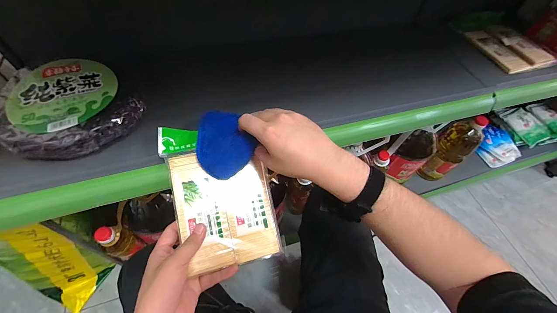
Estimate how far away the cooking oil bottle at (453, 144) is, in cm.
80.2
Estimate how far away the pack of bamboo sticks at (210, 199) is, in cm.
36.9
